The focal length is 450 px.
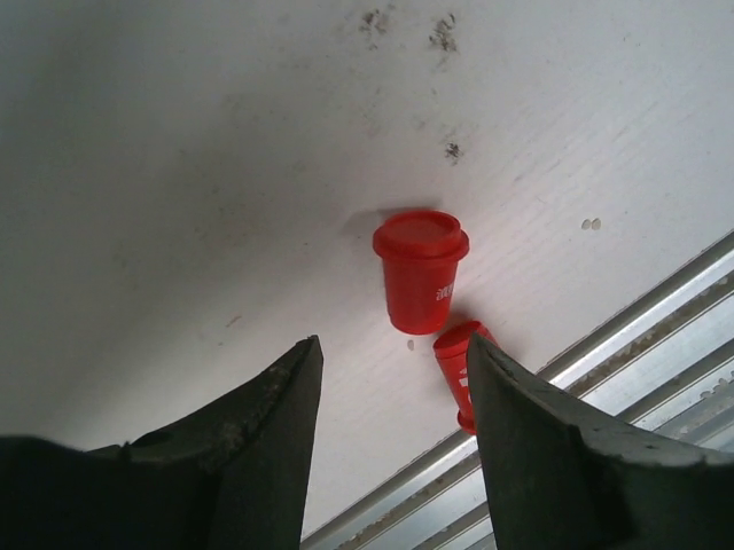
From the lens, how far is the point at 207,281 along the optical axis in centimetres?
20.1

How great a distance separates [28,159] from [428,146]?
16.6cm

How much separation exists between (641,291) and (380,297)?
11.3 centimetres

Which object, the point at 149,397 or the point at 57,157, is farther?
the point at 149,397

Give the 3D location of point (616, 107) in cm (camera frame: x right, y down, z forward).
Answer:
(9.3, -6.4, 16.7)

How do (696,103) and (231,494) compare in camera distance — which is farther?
(696,103)

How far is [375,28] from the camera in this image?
0.162 metres

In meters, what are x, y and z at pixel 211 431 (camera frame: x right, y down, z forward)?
(-0.026, 0.026, 0.075)

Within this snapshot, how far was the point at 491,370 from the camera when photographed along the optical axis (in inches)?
4.44

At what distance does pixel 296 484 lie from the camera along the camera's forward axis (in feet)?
0.347

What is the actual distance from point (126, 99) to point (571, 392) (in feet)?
0.757

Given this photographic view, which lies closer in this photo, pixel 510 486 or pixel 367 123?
pixel 510 486

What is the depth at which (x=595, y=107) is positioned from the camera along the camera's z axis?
6.58 inches

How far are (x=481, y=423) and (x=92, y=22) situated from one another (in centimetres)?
19.5

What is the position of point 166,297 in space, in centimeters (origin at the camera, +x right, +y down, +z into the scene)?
(-9.2, 0.9, 20.4)

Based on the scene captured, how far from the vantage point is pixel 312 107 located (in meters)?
0.173

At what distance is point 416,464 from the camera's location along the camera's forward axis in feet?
0.760

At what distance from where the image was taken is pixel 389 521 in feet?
0.808

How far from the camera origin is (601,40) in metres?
0.159

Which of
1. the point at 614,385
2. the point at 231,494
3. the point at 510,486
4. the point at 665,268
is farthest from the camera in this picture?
the point at 614,385

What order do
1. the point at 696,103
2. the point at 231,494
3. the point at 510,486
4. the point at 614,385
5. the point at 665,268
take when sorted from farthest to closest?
the point at 614,385, the point at 665,268, the point at 696,103, the point at 510,486, the point at 231,494

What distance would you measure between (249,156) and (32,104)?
0.089 m

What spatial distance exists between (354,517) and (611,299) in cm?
17.5
